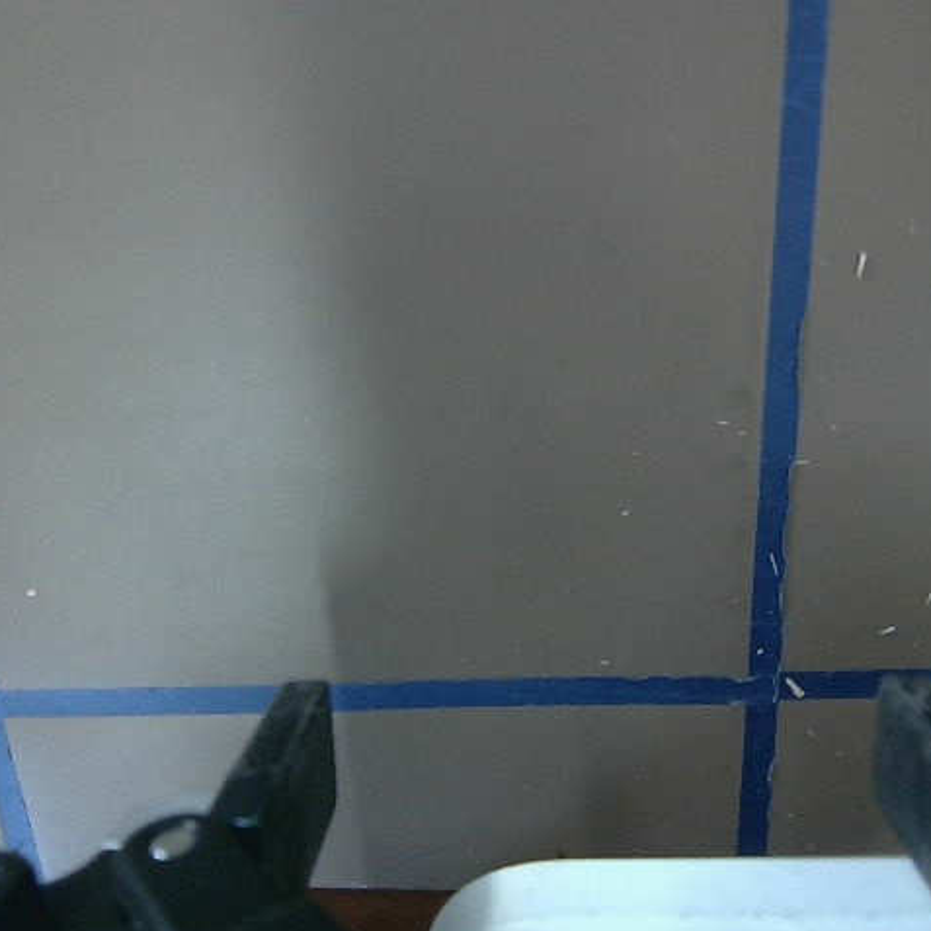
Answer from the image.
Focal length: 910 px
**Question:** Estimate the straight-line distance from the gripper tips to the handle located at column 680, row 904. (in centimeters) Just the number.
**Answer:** 4.1

